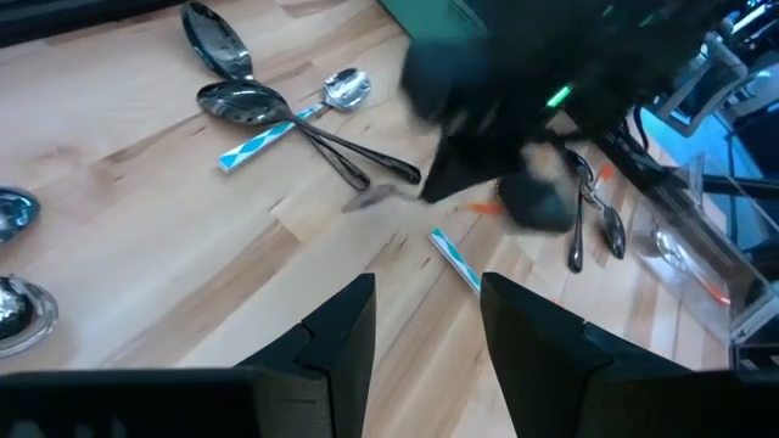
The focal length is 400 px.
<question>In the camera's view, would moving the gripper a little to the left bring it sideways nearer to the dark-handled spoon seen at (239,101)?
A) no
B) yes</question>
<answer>B) yes</answer>
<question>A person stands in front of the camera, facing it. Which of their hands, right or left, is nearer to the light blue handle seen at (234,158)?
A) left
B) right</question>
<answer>B) right</answer>
